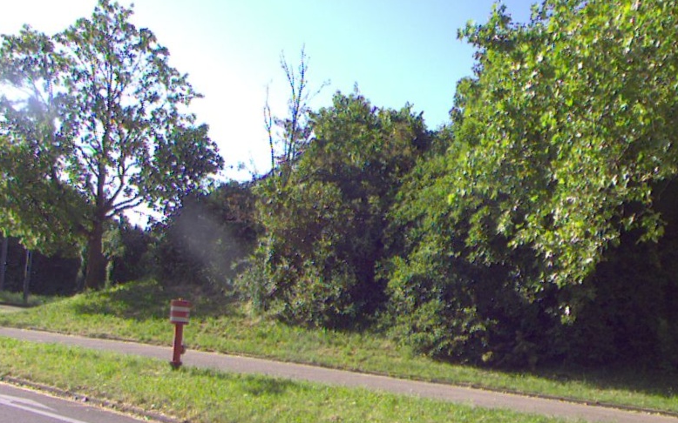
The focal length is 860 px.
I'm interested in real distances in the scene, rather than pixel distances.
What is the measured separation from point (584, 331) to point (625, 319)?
3.94 ft

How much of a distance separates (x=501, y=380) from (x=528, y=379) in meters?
0.73

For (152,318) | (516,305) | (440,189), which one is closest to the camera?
(516,305)

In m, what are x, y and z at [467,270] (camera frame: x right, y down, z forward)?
(3.08, 1.33, 20.50)

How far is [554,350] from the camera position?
63.1 feet

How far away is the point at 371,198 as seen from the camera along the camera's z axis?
25.2 m

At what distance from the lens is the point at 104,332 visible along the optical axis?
84.3 ft

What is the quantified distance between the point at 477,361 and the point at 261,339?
644 centimetres

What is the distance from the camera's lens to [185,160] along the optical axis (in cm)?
3204

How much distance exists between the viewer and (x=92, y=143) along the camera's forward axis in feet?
108

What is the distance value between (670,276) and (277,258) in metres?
11.4

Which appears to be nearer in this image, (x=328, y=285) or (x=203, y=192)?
(x=328, y=285)

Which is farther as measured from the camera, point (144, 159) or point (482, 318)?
point (144, 159)

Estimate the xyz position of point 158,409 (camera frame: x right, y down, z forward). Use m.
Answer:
(-2.58, 2.73, 12.27)

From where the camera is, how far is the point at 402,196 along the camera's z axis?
23804mm

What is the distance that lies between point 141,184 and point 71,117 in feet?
11.0

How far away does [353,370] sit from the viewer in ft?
63.6

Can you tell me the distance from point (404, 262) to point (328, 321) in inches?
101

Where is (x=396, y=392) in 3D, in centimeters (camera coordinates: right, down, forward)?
(105, 316, 1541)

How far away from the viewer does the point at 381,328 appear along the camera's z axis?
22029mm

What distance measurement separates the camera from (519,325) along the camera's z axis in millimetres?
20128

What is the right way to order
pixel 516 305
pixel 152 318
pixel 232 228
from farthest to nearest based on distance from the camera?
pixel 232 228 → pixel 152 318 → pixel 516 305

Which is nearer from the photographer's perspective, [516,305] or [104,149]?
[516,305]
